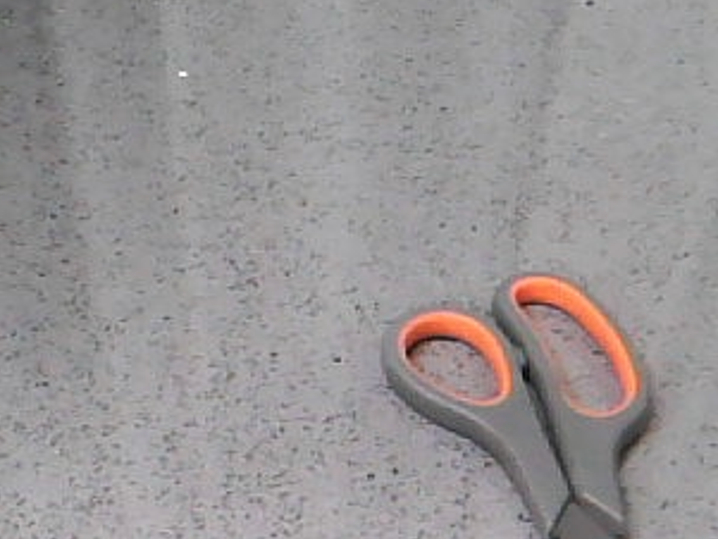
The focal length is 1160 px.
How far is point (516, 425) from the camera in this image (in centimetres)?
34.4

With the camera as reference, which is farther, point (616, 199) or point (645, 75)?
point (645, 75)

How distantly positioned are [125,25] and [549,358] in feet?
0.883

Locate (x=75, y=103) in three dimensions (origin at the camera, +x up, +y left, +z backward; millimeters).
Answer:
(68, 117, -481)

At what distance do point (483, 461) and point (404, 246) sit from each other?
0.100 meters

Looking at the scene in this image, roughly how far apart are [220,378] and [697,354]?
154mm

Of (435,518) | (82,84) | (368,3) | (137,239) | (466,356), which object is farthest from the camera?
(368,3)

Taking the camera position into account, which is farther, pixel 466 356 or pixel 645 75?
pixel 645 75

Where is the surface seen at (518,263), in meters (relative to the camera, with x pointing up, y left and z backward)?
(0.002, -0.056, -0.416)

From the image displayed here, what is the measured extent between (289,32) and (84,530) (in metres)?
0.281

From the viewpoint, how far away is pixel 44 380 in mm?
362

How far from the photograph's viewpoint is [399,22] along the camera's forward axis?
0.540 meters

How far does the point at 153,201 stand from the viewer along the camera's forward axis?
1.426 feet

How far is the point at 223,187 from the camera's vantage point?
0.443 meters

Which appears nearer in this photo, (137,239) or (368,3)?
(137,239)

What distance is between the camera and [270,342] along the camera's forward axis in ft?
1.247

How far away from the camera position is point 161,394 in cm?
36.0

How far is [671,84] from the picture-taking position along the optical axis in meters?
0.506

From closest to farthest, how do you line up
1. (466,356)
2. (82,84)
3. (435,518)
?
(435,518), (466,356), (82,84)

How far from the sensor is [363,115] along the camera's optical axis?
482mm

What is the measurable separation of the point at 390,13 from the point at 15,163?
0.623ft

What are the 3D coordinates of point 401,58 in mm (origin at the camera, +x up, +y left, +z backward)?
(90, -18, -516)

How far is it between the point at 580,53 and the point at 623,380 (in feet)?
0.666
